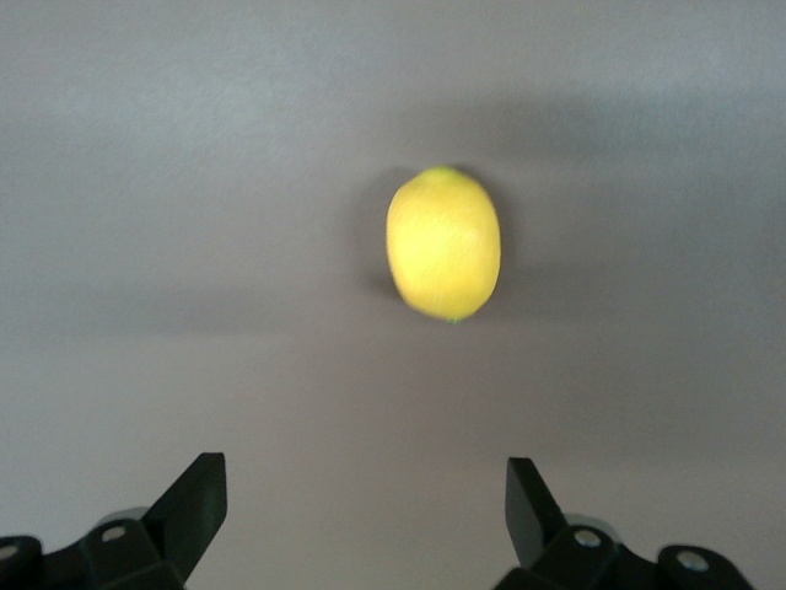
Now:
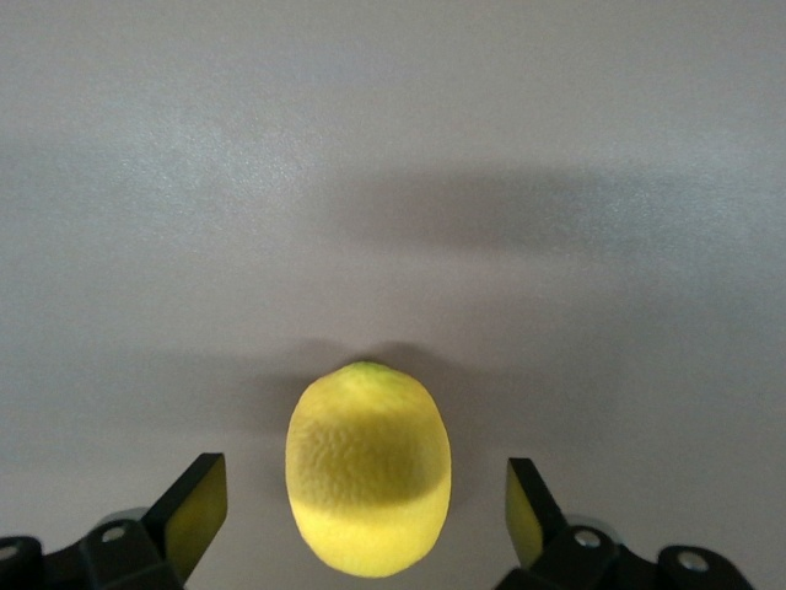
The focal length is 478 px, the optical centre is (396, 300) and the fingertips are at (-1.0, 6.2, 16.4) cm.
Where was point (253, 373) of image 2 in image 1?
[347, 188]
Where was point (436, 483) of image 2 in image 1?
[491, 243]
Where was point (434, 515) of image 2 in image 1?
[490, 266]
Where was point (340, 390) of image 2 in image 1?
[425, 183]
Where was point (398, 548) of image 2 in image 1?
[468, 288]
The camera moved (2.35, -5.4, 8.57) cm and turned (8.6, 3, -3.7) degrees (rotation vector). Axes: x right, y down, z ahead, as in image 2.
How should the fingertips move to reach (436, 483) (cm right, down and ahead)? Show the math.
Same point in image 1: (491, 243)
Lens distortion: small
With the camera's turn undone = (491, 243) rotated by (-8.6, -3, 3.7) degrees = (466, 321)
Disparity in y = 321 - 483 = -162 px
Pixels from centre = 321 - 300 = 21 px
Depth = (focal length * move down - pixels from centre * move ahead) / disparity = (478 * (-5.4) - 21 * 8.57) / (-162) = (-2581.2 - 179.97) / (-162) = -2761.17 / (-162) = 17.0 cm
Right of the camera = (x - centre x) * depth / focal length = (436 - 396) * 17.0 / 478 = 1.4 cm
Down from the camera = (y - centre y) * depth / focal length = (483 - 300) * 17.0 / 478 = 6.5 cm
From the fingertips = (right, down, depth) - fingertips = (1.4, 6.5, 17.0) - (-1.0, 6.2, 16.4) = (2.4, 0.3, 0.6) cm
Between the fingers? maybe
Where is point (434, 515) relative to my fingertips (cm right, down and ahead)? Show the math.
Same point in image 1: (490, 266)
Lens distortion: small
With the camera's turn undone = (490, 266) rotated by (-8.6, -3, 3.7) degrees = (464, 343)
Disparity in y = 343 - 515 = -172 px
Pixels from centre = 343 - 300 = 43 px
Depth = (focal length * move down - pixels from centre * move ahead) / disparity = (478 * (-5.4) - 43 * 8.57) / (-172) = (-2581.2 - 368.51) / (-172) = -2949.71 / (-172) = 17.1 cm
Right of the camera = (x - centre x) * depth / focal length = (434 - 396) * 17.1 / 478 = 1.4 cm
Down from the camera = (y - centre y) * depth / focal length = (515 - 300) * 17.1 / 478 = 7.7 cm
From the fingertips = (right, down, depth) - fingertips = (1.4, 7.7, 17.1) - (-1.0, 6.2, 16.4) = (2.4, 1.5, 0.7) cm
Between the fingers? maybe
